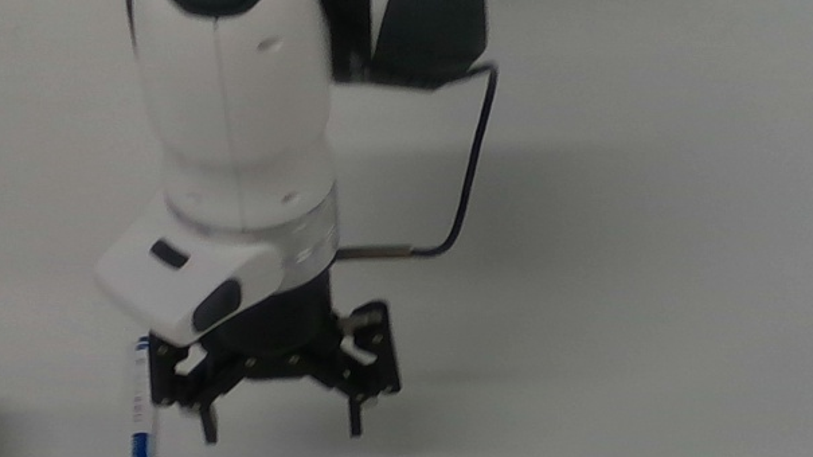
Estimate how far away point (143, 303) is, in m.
0.579
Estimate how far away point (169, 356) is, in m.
0.692
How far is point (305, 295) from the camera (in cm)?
63.6
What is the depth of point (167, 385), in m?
0.712
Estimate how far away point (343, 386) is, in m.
0.727
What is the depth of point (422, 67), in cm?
60.5
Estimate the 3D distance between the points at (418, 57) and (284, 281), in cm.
13.1
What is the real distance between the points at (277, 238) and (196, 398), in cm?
17.5
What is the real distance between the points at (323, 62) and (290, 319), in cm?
15.4
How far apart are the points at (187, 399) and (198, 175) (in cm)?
20.4
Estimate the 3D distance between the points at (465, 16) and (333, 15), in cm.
6.4
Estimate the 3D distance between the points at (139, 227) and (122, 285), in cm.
3.3
